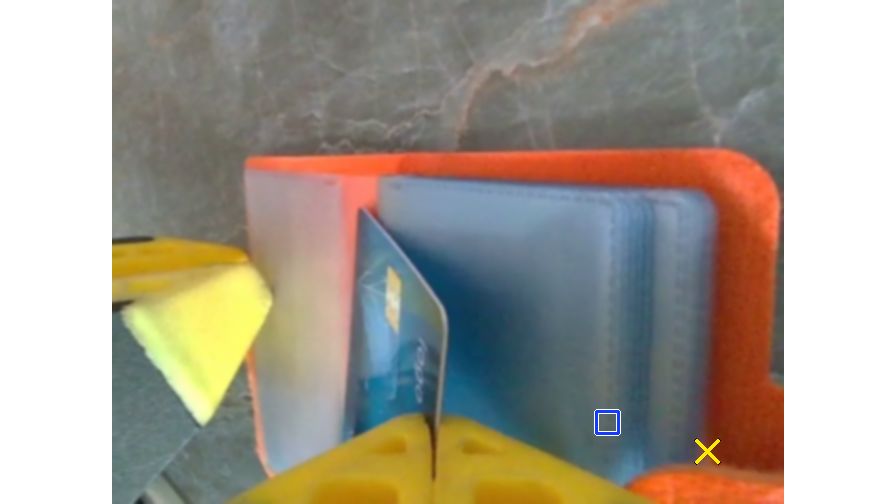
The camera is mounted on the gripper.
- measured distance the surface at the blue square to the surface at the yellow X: 14 mm
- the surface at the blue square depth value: 81 mm
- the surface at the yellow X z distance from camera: 81 mm
